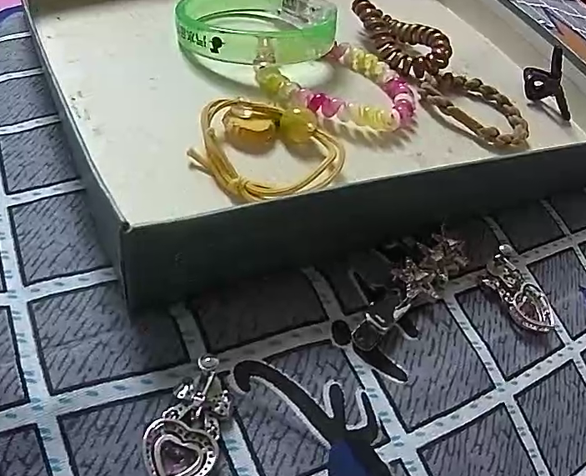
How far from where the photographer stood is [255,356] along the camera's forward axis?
0.446 feet

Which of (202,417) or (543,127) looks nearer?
(202,417)

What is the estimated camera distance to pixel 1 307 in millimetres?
125

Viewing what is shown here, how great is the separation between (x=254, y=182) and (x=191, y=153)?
0.080 ft

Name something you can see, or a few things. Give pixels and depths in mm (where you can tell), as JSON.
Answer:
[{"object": "yellow hair tie", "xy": [264, 140]}, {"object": "green bangle", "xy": [251, 23]}, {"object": "star clip", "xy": [407, 283], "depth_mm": 157}, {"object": "bead bracelet", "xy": [342, 97]}, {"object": "heart pendant", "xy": [182, 450], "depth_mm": 113}, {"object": "green-walled tray", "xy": [363, 222], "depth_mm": 152}]

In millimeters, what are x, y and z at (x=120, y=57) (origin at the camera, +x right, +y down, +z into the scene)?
(-73, -83, 212)

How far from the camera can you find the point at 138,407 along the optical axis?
0.388ft

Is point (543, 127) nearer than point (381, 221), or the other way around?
point (381, 221)

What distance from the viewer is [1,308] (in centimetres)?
12.5

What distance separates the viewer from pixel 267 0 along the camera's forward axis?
24.8 cm

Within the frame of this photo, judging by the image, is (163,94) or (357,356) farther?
(163,94)

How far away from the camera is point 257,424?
0.124m

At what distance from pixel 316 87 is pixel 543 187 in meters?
0.107

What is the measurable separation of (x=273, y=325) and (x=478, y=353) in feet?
0.224

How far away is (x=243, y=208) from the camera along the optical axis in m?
0.121

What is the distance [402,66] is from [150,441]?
8.21 inches

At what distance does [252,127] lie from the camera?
184 mm

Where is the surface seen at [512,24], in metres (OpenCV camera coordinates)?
(0.155, -0.144, 0.306)
